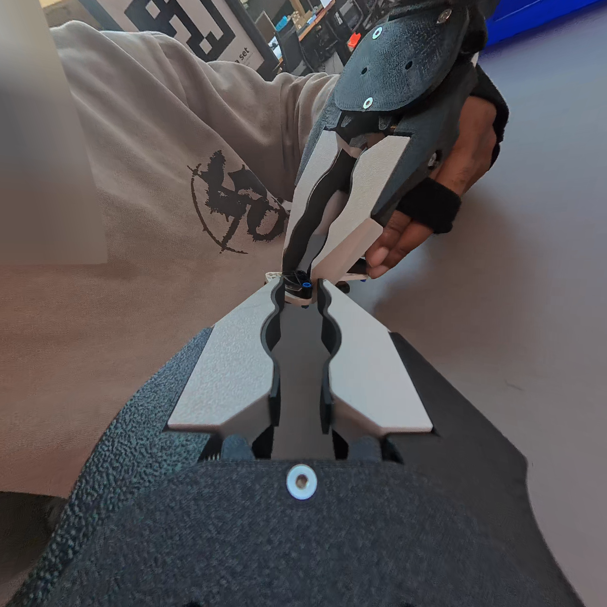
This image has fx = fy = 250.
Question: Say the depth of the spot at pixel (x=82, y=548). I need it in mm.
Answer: 44 mm

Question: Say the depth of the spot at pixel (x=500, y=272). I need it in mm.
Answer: 153 mm

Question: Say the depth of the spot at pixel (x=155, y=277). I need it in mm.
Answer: 237 mm

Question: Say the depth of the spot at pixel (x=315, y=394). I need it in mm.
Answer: 187 mm

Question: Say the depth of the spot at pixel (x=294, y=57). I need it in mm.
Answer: 2803 mm

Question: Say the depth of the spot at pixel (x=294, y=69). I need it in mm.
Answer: 2853 mm

